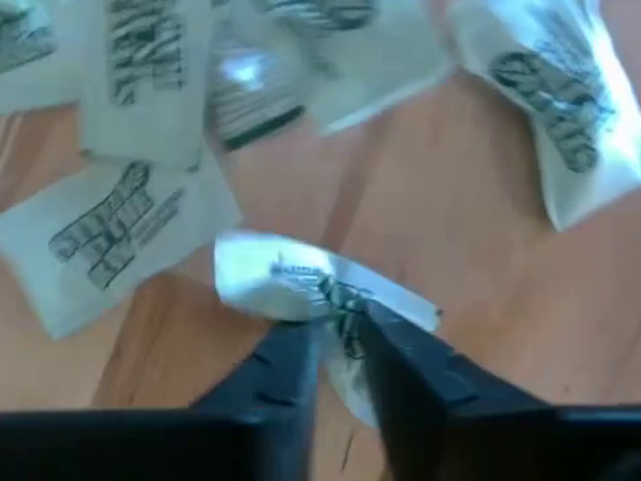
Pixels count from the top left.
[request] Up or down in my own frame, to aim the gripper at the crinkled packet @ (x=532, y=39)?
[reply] In gripper coordinates, the vertical direction toward the crinkled packet @ (x=532, y=39) is up.
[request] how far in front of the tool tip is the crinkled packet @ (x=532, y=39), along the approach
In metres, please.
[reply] Estimated 0.012 m.
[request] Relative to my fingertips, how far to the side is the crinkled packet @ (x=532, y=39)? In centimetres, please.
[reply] 4.2 cm right to line up with the crinkled packet @ (x=532, y=39).
